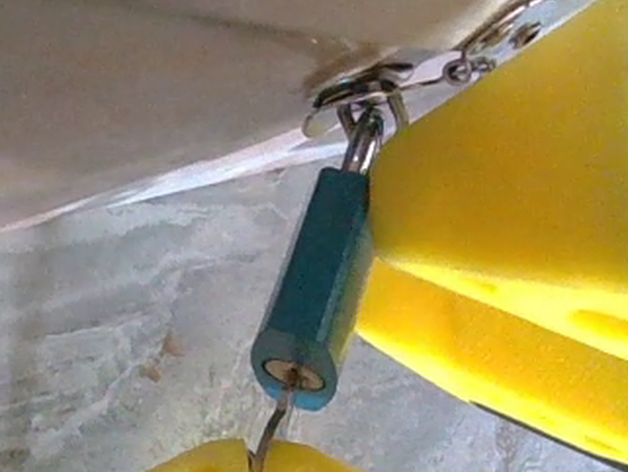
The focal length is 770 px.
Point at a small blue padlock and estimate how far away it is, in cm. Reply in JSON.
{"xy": [314, 312], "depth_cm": 9.0}
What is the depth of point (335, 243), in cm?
9.5
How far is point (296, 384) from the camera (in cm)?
9.4
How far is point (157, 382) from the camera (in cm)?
13.6
